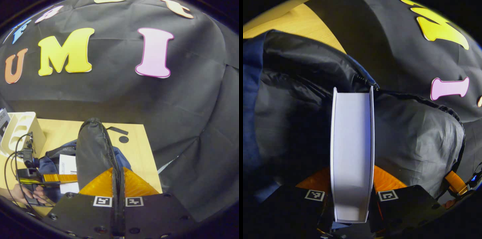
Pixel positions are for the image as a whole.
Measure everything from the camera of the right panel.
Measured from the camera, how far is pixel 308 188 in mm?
63

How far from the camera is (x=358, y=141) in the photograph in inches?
3.70

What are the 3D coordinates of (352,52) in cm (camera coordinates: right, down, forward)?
(-3.4, -32.6, 35.8)

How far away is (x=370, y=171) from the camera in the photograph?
86 mm

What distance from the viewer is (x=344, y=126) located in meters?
0.097

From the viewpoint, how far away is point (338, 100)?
0.341 feet

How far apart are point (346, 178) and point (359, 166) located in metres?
0.019

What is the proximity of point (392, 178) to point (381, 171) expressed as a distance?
0.017 meters

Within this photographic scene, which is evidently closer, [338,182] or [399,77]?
[338,182]

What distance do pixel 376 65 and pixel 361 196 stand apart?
0.478 metres

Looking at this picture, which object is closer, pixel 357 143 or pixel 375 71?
pixel 357 143

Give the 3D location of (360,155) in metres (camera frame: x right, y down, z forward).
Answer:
(-0.001, 0.037, 0.090)

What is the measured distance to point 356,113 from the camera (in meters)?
0.102

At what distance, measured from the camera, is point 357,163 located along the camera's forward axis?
8.8 cm

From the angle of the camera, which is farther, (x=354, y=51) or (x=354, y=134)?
(x=354, y=51)

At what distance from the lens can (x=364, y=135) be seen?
3.79 inches

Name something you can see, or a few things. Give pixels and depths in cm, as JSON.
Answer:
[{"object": "thick white-paged book", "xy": [352, 149], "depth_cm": 9.1}]

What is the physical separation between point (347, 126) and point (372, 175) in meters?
0.058
